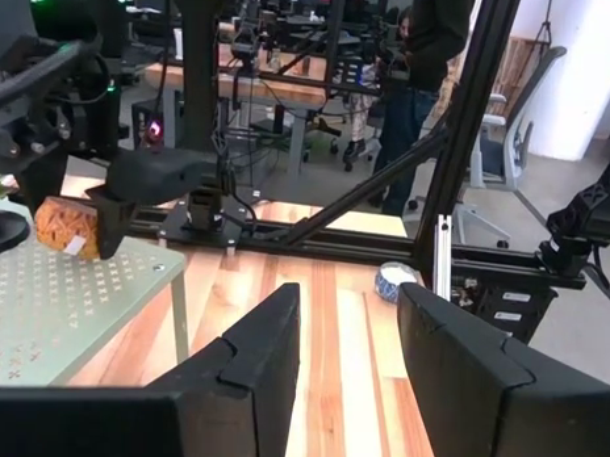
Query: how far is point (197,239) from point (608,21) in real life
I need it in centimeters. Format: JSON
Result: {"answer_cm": 423.6}
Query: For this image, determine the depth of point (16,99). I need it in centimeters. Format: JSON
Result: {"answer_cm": 23.2}
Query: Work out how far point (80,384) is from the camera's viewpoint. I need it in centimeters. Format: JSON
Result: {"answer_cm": 48.4}
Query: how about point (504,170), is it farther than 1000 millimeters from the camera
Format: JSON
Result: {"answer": true}
